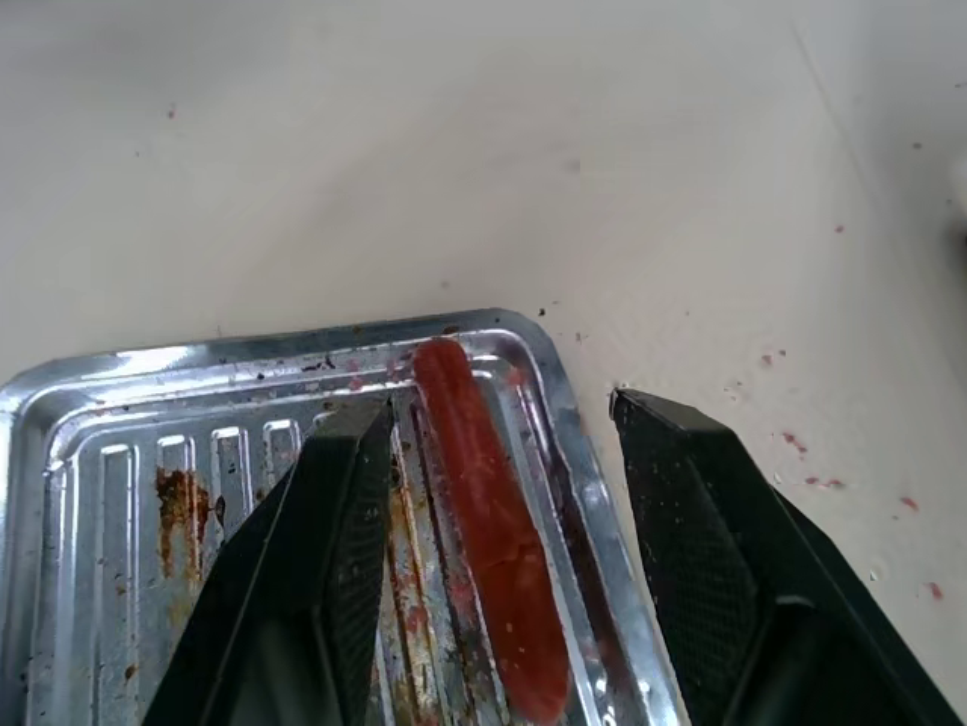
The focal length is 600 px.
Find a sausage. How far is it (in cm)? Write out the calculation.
Location: (484, 513)
Opposite edges: (461, 541), (532, 520)
Size in pixels = sqrt((532 - 461)**2 + (541 - 520)**2) = 74 px
Actual size ~ 1.7 cm
Depth = focal length * actual size / size in pixels = 600 * 1.7 / 74 = 13.8 cm
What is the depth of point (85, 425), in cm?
14.8
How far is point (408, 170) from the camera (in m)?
0.212
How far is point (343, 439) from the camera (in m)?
0.078
